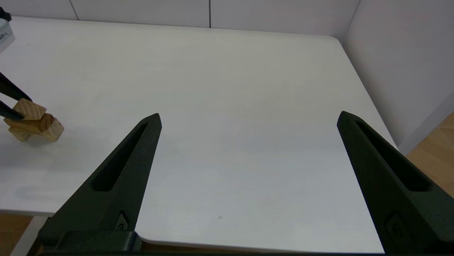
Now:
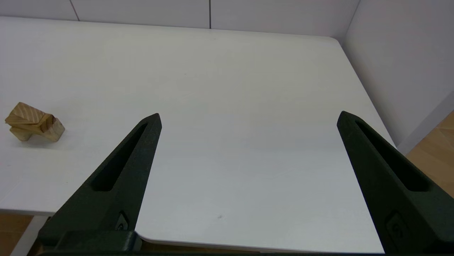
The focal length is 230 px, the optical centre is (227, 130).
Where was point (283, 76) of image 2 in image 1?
[283, 76]
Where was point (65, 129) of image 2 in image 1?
[64, 129]
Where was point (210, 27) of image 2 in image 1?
[209, 26]
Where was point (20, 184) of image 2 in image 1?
[19, 184]
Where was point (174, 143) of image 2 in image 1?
[174, 143]
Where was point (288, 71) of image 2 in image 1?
[288, 71]
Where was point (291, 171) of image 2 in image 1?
[291, 171]
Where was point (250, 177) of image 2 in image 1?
[250, 177]
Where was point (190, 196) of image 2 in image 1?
[190, 197]
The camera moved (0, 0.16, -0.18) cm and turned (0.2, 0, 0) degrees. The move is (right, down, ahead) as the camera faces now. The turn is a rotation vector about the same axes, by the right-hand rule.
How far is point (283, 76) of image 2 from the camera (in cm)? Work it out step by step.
Same point in image 1: (283, 76)
Lens distortion: small
Corrected for the turn = (283, 76) rotated by (-0.2, 0, 0) degrees = (283, 77)
Parallax in y = 77 - 76 = 1 px, too small to triangulate
Depth by eye: about 50.1 cm
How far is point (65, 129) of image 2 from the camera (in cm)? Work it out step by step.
Same point in image 1: (64, 129)
Lens distortion: small
Corrected for the turn = (64, 129) rotated by (-0.2, 0, 0) degrees = (64, 130)
Parallax in x = 64 - 65 = -1 px, too small to triangulate
Depth by eye: about 37.3 cm
